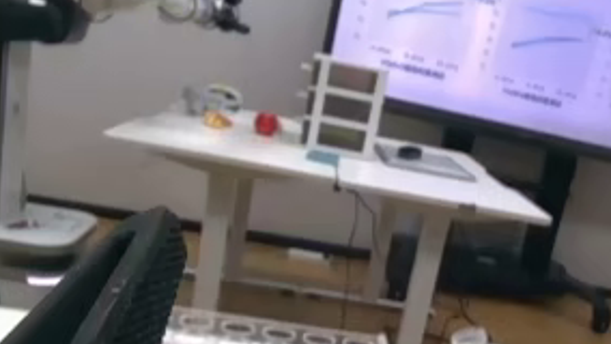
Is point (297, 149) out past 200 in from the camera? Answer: no
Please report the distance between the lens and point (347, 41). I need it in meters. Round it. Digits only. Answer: 3.15
